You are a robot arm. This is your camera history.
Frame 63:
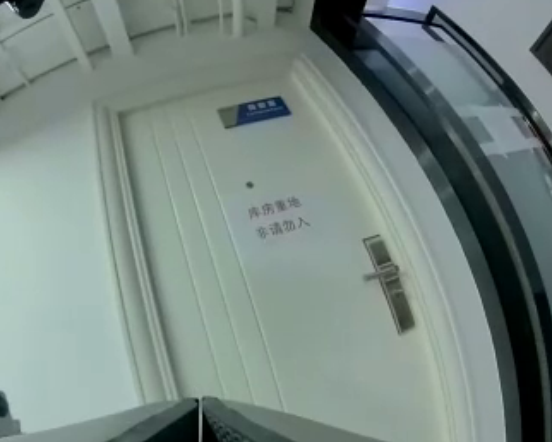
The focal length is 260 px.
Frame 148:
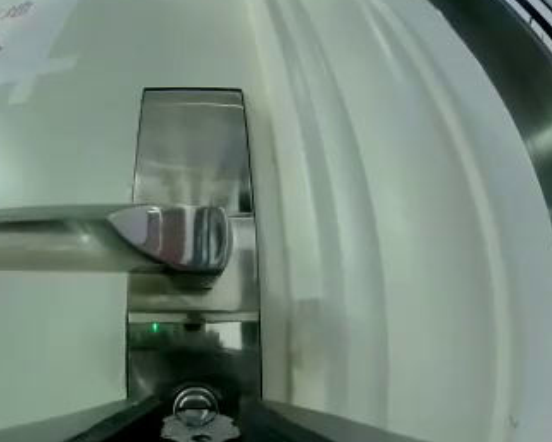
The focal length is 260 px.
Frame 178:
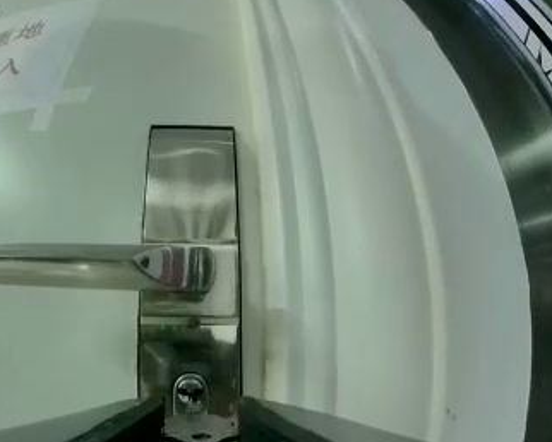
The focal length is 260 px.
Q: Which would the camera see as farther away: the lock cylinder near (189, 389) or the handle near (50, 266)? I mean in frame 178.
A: the lock cylinder
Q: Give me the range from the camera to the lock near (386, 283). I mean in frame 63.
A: 0.846 metres
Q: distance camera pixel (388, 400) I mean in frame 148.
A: 0.097 metres
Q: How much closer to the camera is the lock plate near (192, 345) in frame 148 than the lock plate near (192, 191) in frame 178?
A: 0.075 metres
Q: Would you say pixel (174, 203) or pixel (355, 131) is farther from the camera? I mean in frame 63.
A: pixel (355, 131)
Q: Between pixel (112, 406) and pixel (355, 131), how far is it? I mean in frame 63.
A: 1.269 metres
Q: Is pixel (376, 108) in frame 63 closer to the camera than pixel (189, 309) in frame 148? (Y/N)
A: N
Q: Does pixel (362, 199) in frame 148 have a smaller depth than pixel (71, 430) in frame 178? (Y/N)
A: N
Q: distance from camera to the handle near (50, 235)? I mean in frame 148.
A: 0.057 metres
